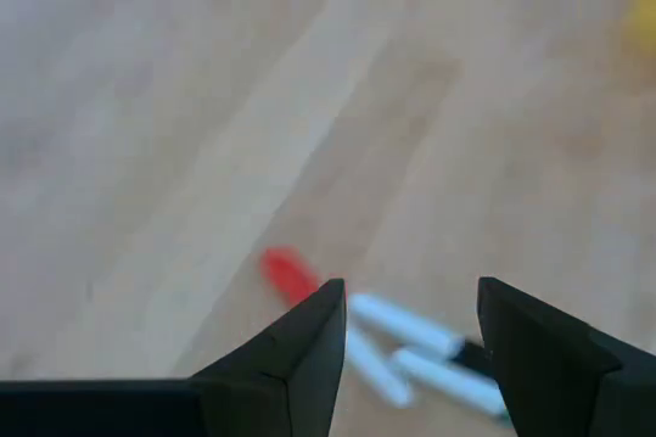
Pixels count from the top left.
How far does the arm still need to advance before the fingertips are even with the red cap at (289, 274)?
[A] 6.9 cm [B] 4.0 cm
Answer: A
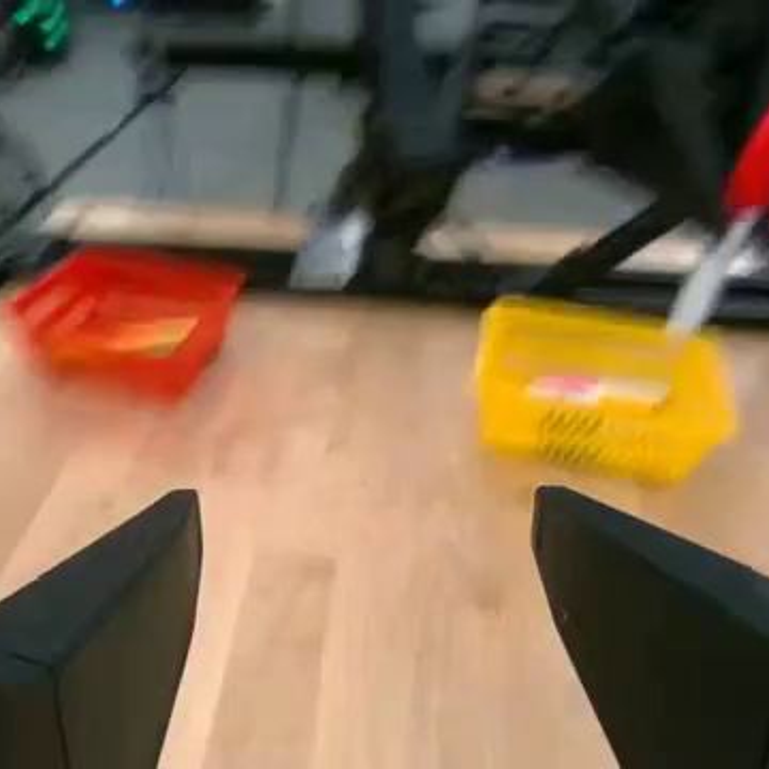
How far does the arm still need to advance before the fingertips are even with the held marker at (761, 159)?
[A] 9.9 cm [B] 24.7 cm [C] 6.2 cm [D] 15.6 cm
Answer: D
